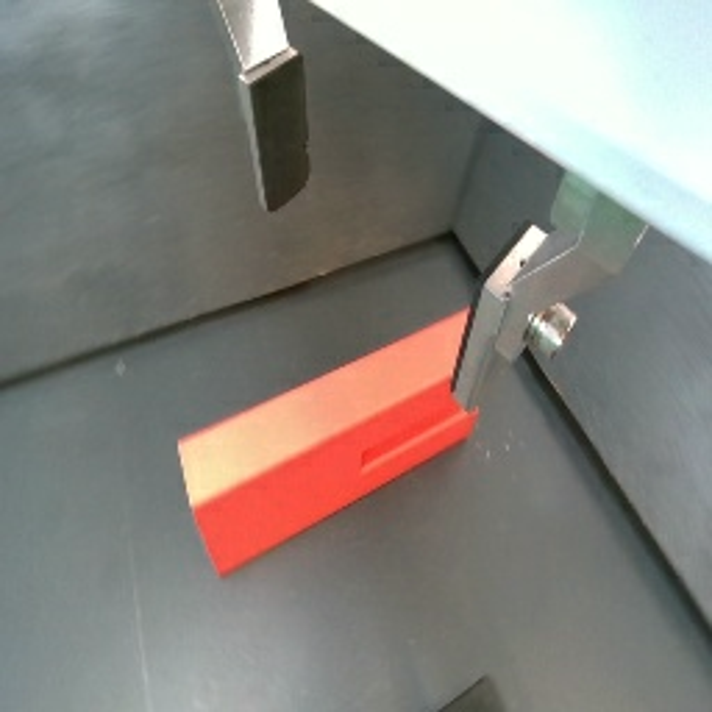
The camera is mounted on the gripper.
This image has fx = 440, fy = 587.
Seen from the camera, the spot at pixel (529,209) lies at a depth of 30 centimetres.
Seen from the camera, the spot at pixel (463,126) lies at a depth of 32 centimetres.
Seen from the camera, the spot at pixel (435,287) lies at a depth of 32 centimetres.
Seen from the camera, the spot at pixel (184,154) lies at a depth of 26 centimetres.
